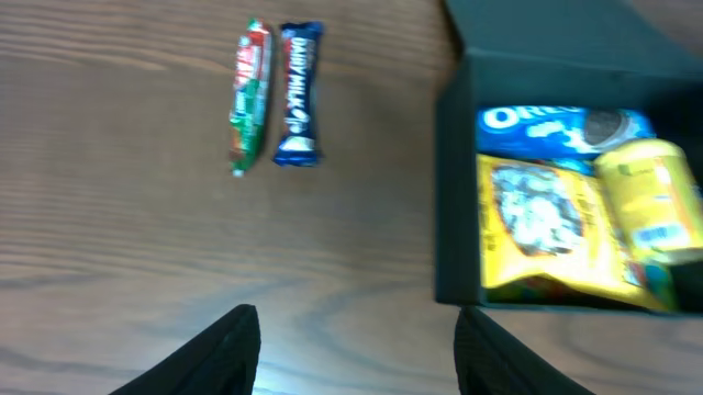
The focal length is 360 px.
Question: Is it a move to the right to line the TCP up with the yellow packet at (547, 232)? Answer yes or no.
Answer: Yes.

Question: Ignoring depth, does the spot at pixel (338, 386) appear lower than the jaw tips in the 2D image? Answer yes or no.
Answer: Yes.

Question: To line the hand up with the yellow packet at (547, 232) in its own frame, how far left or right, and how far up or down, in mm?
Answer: 139 millimeters right, then 61 millimeters down.

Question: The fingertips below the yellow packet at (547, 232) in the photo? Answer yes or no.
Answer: Yes.

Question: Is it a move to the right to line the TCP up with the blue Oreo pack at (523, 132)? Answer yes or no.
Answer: Yes.

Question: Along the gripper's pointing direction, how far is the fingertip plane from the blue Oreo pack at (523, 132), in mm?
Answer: Approx. 216 millimeters.

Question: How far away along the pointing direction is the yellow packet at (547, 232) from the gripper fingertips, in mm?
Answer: Approx. 148 millimeters.

